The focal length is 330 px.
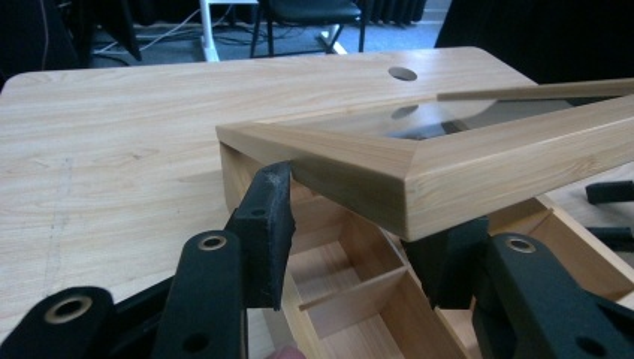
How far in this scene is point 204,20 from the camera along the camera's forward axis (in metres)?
1.636

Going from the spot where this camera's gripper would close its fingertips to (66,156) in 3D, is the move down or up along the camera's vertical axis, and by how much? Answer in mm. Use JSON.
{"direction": "up", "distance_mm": 31}

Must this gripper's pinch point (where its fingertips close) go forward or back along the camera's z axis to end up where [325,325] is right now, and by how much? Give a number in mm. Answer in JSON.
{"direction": "forward", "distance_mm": 95}

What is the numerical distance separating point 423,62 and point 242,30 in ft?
5.513

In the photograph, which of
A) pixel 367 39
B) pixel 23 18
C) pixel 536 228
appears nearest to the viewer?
pixel 536 228

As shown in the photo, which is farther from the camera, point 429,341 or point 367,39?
point 367,39

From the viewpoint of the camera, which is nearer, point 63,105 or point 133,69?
point 63,105

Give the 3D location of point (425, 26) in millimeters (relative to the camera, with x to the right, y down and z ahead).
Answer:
(824, -1171, 2459)

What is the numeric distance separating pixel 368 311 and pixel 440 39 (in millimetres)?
1491

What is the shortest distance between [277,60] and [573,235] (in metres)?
0.452

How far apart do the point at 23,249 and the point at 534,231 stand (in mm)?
406

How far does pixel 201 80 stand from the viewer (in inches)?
18.08

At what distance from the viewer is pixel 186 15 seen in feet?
6.148

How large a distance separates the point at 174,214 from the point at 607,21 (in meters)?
1.413

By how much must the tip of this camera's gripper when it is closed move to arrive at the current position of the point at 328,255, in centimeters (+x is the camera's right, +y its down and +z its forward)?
(0.0, 5.6, 16.2)

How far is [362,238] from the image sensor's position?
24.3 centimetres

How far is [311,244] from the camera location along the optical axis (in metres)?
0.271

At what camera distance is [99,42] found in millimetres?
1674

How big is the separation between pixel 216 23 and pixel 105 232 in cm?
198.6

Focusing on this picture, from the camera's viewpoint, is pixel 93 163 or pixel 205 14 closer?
pixel 93 163

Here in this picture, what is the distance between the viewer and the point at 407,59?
588 millimetres

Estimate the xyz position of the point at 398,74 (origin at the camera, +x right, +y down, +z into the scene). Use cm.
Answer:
(13.6, -17.7, 54.3)

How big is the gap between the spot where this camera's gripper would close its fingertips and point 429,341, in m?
0.139

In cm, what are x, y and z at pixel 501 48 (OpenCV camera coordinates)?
(78.5, -55.9, 137.1)

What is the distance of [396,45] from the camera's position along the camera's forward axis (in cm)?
213.9

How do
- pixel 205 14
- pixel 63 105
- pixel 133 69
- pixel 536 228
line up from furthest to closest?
1. pixel 205 14
2. pixel 133 69
3. pixel 63 105
4. pixel 536 228

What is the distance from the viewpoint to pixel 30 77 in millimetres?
416
